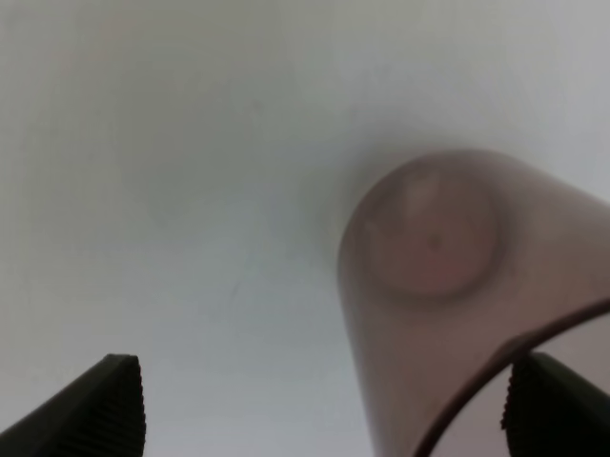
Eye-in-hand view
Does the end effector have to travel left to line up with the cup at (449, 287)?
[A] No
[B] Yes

A

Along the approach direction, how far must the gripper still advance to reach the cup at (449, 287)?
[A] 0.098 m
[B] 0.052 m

B

